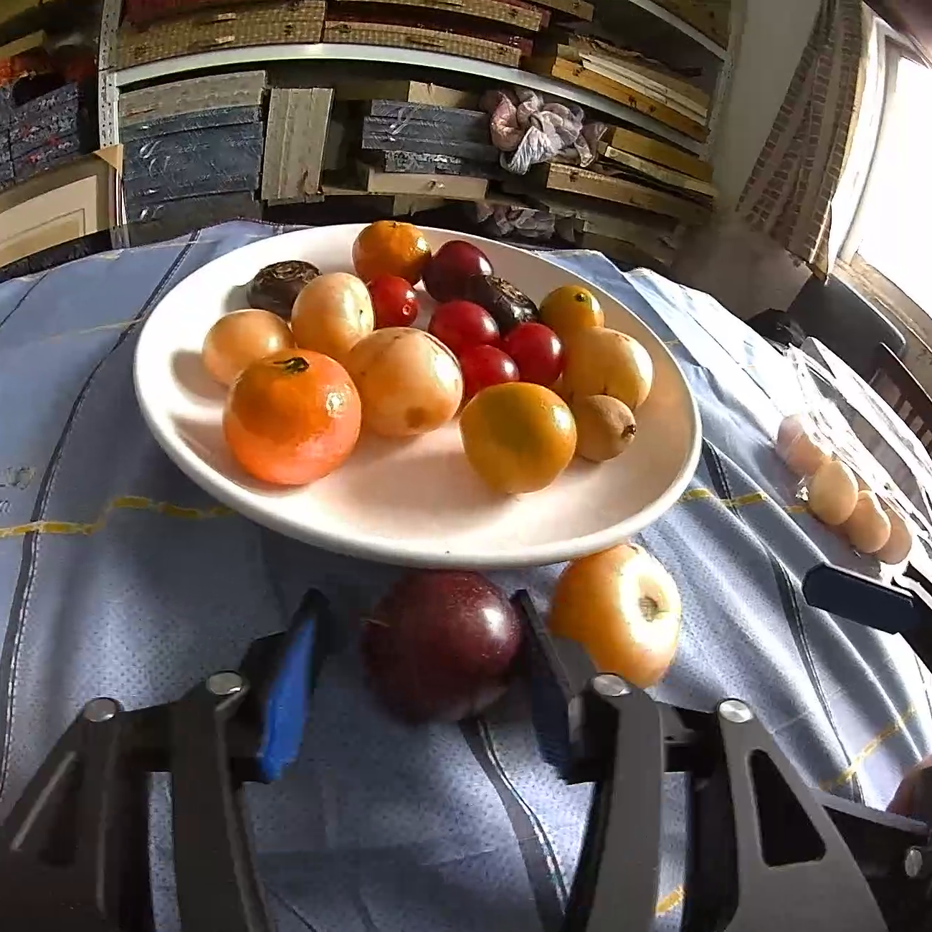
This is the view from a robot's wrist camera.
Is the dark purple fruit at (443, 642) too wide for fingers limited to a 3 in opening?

no

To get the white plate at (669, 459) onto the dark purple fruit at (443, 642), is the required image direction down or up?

down

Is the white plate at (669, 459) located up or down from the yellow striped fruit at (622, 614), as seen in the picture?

up

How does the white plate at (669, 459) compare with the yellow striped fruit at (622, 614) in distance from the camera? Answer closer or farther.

farther

